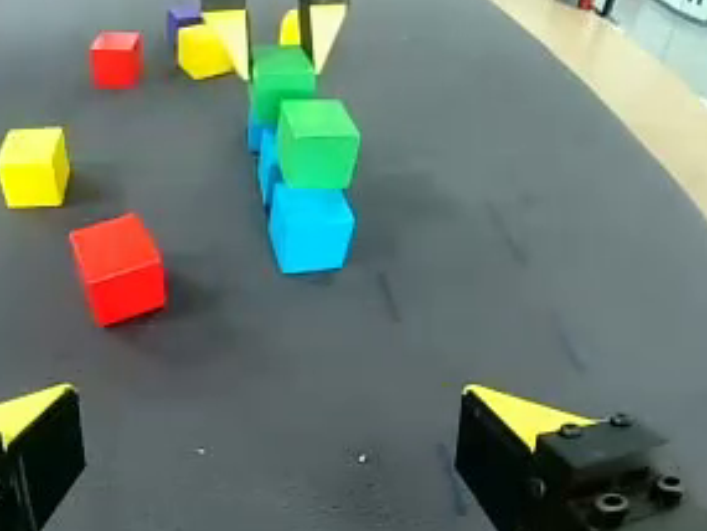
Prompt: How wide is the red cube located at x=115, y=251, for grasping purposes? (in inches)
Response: My estimate is 1.2 inches.

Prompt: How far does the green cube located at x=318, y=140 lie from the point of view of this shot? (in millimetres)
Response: Around 219 millimetres.

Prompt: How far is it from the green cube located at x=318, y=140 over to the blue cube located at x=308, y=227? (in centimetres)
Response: Approximately 3.7 centimetres.

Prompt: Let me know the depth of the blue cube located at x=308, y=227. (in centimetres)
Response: I'd estimate 22.4 centimetres.

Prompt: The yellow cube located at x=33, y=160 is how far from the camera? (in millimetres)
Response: It's roughly 233 millimetres from the lens.

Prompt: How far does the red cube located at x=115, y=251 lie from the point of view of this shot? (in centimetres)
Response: Its depth is about 19.7 centimetres.

